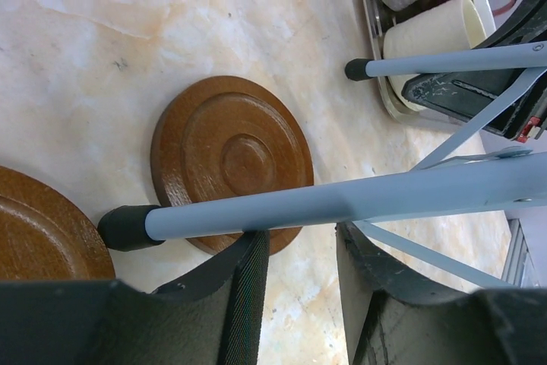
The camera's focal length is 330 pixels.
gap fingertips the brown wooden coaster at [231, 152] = 69 mm
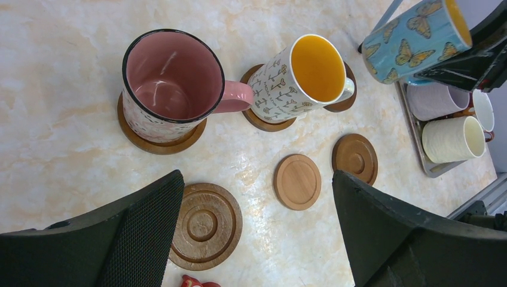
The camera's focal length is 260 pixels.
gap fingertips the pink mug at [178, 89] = 229 mm
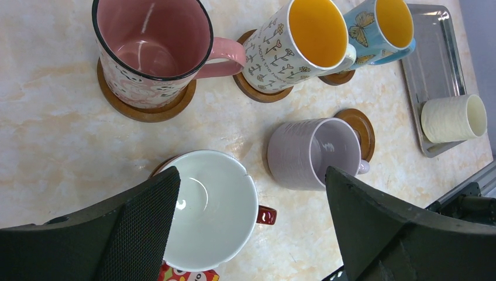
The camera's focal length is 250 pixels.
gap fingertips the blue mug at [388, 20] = 353 mm
